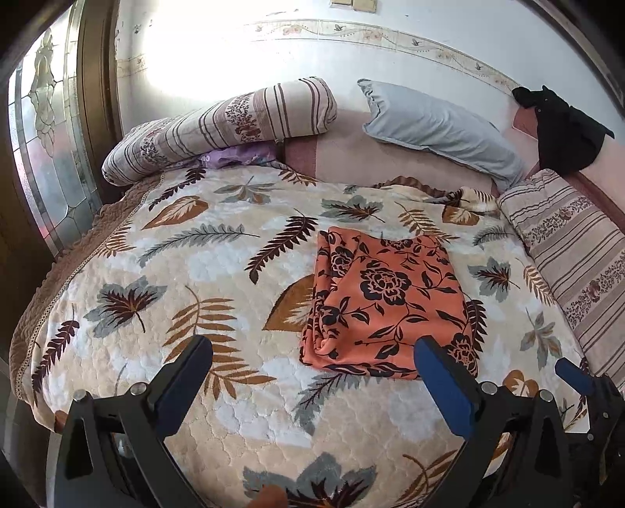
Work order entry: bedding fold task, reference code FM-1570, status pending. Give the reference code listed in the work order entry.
FM-1570
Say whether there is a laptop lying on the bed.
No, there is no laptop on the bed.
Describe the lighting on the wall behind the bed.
Bright, with a washed-out glare at the upper left
Tell me the distance from the camera to the striped bolster @ column 222, row 125.
485 millimeters
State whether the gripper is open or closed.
Open
